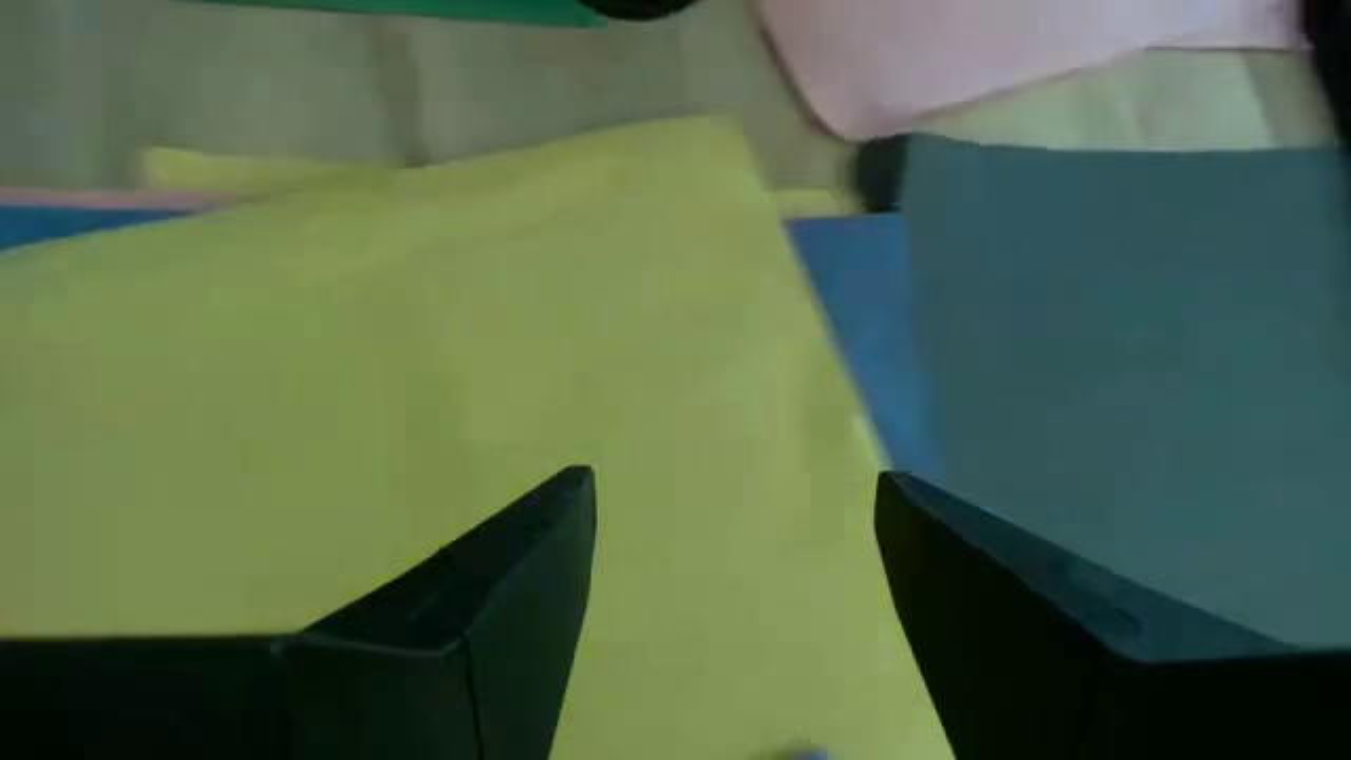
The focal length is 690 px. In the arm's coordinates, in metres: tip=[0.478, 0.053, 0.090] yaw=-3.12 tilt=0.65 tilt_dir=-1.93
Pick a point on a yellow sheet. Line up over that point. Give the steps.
Yellow sheet: at (311, 366)
Going straight down, the gripper lands at: (623, 522)
Offset right in the picture ≈ -0.086 m
Offset up in the picture ≈ 0.040 m
Picture right, in the arm's axes = (cos(yaw), sin(yaw)) = (cos(-3.12), sin(-3.12)) = (-1.000, -0.022)
Picture up, in the arm's axes = (-sin(yaw), cos(yaw)) = (0.022, -1.000)
Move = offset right × picture right + offset up × picture up = -0.086 × (-1.000, -0.022) + 0.040 × (0.022, -1.000) = (0.087, -0.038) m
Target = tip + move = (0.478, 0.053) + (0.087, -0.038) = (0.565, 0.015) m
Length of the move = √(0.087² + (-0.038)²) = 0.095 m
Lined up before moving (within 0.02 m)? 0.095 ≥ 0.02, so no
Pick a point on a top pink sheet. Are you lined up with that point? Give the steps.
Top pink sheet: at (889, 60)
Going straight down, the gripper lands at: (623, 522)
Offset right in the picture ≈ 0.105 m
Offset up in the picture ≈ 0.181 m
Picture right, in the arm's axes = (cos(yaw), sin(yaw)) = (cos(-3.12), sin(-3.12)) = (-1.000, -0.022)
Picture up, in the arm's axes = (-sin(yaw), cos(yaw)) = (0.022, -1.000)
Move = offset right × picture right + offset up × picture up = 0.105 × (-1.000, -0.022) + 0.181 × (0.022, -1.000) = (-0.101, -0.183) m
Target = tip + move = (0.478, 0.053) + (-0.101, -0.183) = (0.377, -0.130) m
Length of the move = √((-0.101)² + (-0.183)²) = 0.209 m
Lined up (within 0.02 m)? 0.209 ≥ 0.02, so no
